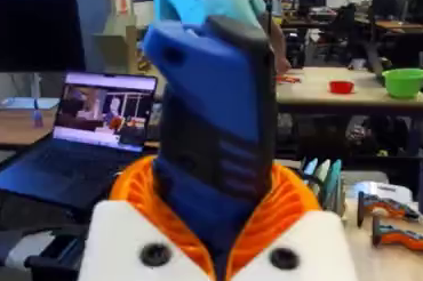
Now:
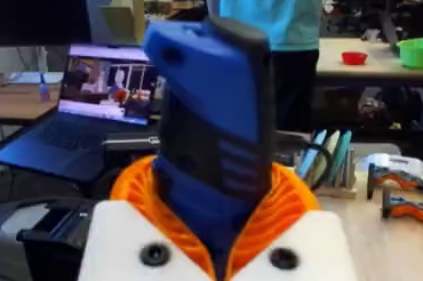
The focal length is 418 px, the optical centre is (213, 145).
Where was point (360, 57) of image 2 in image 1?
[347, 86]
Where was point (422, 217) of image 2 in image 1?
[410, 245]
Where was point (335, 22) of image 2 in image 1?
[322, 51]
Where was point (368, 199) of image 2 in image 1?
[358, 226]
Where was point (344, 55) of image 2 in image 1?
[331, 84]
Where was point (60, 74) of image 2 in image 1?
[53, 100]
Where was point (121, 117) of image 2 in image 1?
[116, 144]
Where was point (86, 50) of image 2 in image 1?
[82, 78]
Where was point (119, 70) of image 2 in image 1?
[114, 98]
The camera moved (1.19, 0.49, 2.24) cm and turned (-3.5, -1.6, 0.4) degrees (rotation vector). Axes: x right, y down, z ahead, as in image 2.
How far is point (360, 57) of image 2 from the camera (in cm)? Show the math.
Match in image 1: (347, 86)
Lens distortion: small
With the camera's turn undone = (347, 86) rotated by (3.5, 1.6, -0.4) degrees = (361, 58)
Parallax in x = 361 − 360 = 1 px, too small to triangulate
Estimated depth ≈ 245.9 cm
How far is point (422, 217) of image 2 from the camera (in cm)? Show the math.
Match in image 1: (410, 245)
Lens distortion: small
With the camera's turn undone = (410, 245) rotated by (3.5, 1.6, -0.4) degrees = (422, 218)
Parallax in y = 218 − 217 = 1 px, too small to triangulate
Estimated depth ≈ 71.9 cm
